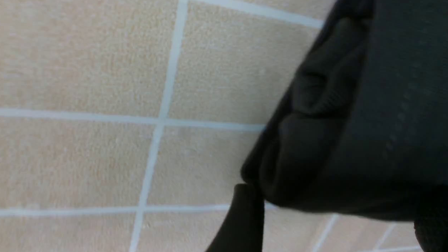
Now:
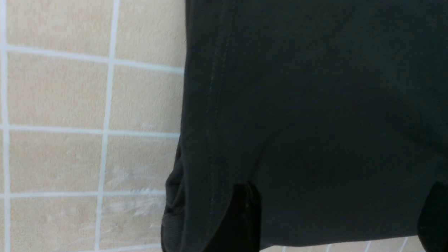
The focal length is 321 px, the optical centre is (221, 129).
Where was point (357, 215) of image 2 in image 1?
out of view
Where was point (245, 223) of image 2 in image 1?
on the gripper
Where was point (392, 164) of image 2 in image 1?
out of view
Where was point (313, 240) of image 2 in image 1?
out of view
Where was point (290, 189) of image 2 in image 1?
out of view
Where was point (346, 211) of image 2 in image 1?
out of view
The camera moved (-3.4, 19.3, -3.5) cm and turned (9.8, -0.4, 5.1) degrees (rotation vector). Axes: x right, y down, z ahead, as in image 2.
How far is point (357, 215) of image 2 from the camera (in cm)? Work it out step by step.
In image 1: out of view, so can't triangulate
Depth by eye ≈ 25.4 cm
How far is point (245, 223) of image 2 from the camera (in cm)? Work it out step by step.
In image 1: it moves with the camera, so can't triangulate
Depth by eye ≈ 9.0 cm
